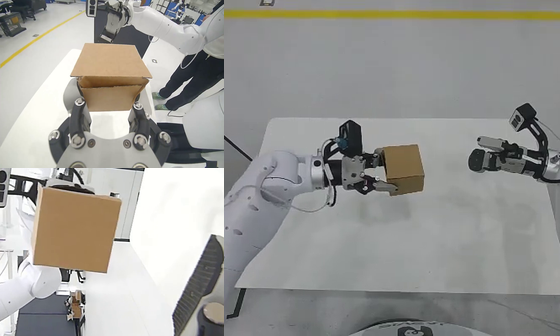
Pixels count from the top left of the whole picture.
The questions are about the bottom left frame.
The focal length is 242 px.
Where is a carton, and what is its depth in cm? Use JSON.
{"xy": [75, 230], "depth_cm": 25.2}
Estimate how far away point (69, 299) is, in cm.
498.8
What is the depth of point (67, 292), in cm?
512.3
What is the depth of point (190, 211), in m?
0.527
